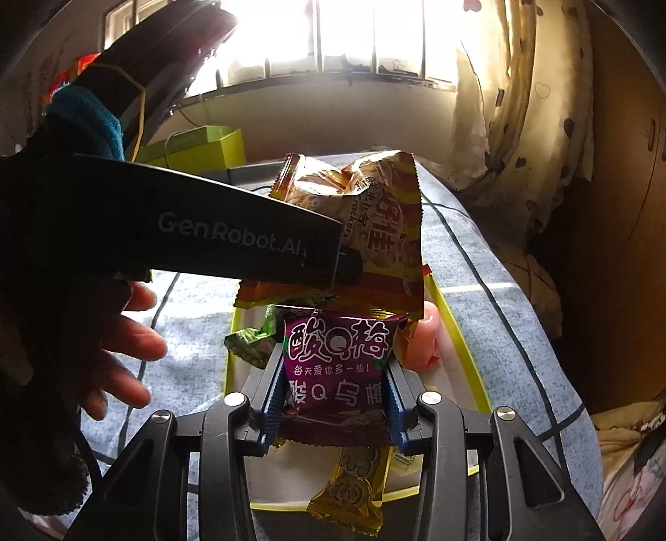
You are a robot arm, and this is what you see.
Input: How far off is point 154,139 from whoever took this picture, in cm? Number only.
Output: 55
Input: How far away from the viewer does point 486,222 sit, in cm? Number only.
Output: 70
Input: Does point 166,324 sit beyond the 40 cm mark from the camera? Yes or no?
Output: no
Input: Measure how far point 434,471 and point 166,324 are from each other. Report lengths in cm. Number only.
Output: 25
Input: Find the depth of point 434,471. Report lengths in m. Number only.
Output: 0.05
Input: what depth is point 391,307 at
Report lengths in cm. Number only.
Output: 13
